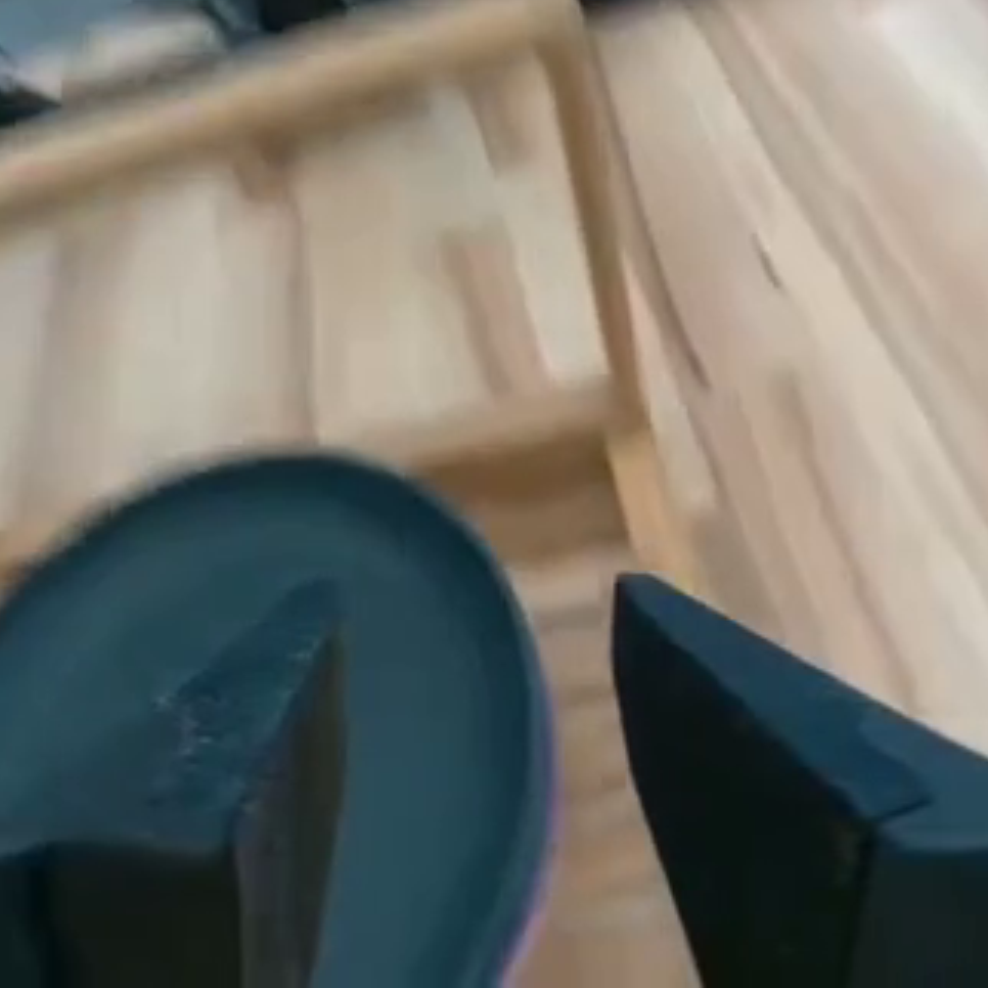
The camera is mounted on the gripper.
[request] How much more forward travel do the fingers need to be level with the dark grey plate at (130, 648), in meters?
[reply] 0.162 meters.
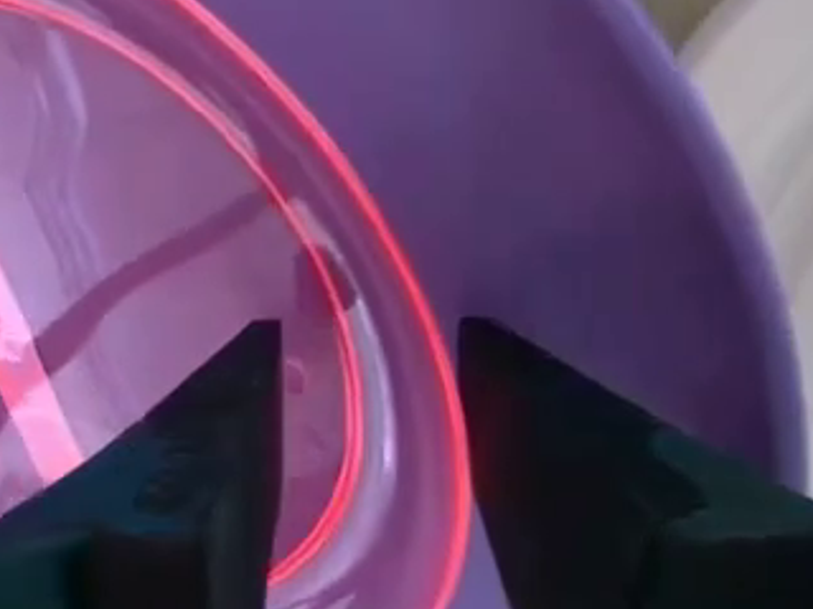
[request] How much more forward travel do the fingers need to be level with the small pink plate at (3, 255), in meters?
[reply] 0.022 meters.
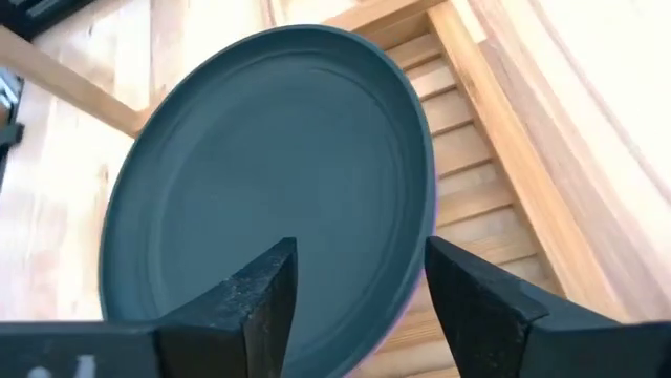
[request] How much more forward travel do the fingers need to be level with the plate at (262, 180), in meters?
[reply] 0.086 meters.
